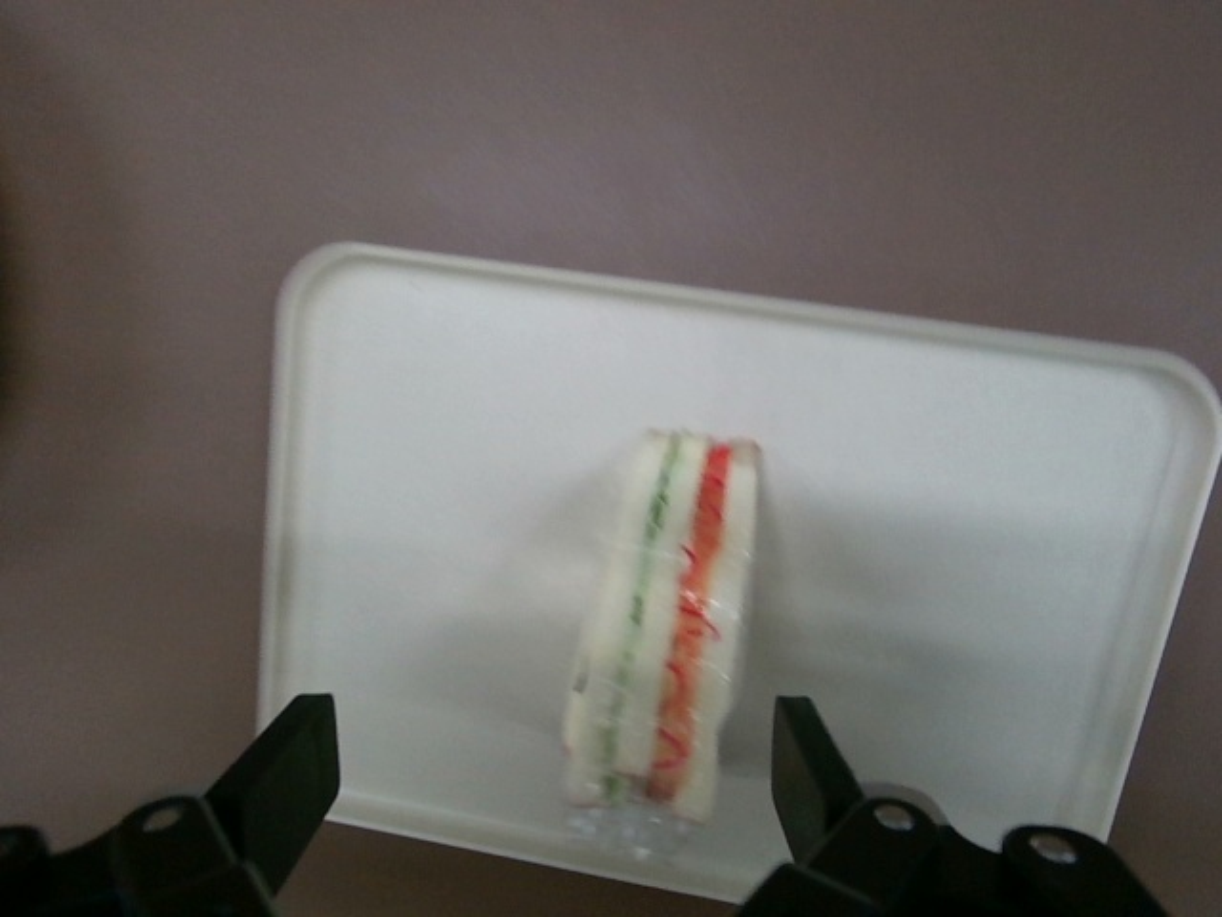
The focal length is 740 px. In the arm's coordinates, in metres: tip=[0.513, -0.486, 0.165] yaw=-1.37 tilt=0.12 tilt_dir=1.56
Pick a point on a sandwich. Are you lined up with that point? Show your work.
Sandwich: at (667, 631)
Spot straight below the gripper: (615, 569)
Error right in the picture ≈ 0.020 m
Error up in the picture ≈ -0.017 m
Picture right, in the arm's axes = (cos(yaw), sin(yaw)) = (cos(-1.37), sin(-1.37)) = (0.199, -0.980)
Picture up, in the arm's axes = (-sin(yaw), cos(yaw)) = (0.980, 0.199)
Move = error right × picture right + error up × picture up = 0.020 × (0.199, -0.980) + (-0.017) × (0.980, 0.199) = (-0.013, -0.023) m
Goal = tip + move = (0.513, -0.486) + (-0.013, -0.023) = (0.500, -0.509) m
Distance to move = √((-0.013)² + (-0.023)²) = 0.026 m
Lined up (within 0.02 m)? 0.026 ≥ 0.02, so no
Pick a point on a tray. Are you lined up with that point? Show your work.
Tray: at (440, 480)
Spot straight below the gripper: (615, 569)
Error right in the picture ≈ -0.083 m
Error up in the picture ≈ 0.025 m
Picture right, in the arm's axes = (cos(yaw), sin(yaw)) = (cos(-1.37), sin(-1.37)) = (0.199, -0.980)
Picture up, in the arm's axes = (-sin(yaw), cos(yaw)) = (0.980, 0.199)
Move = error right × picture right + error up × picture up = -0.083 × (0.199, -0.980) + 0.025 × (0.980, 0.199) = (0.008, 0.086) m
Goal = tip + move = (0.513, -0.486) + (0.008, 0.086) = (0.521, -0.400) m
Distance to move = √(0.008² + 0.086²) = 0.086 m
Lined up (within 0.02 m)? 0.086 ≥ 0.02, so no
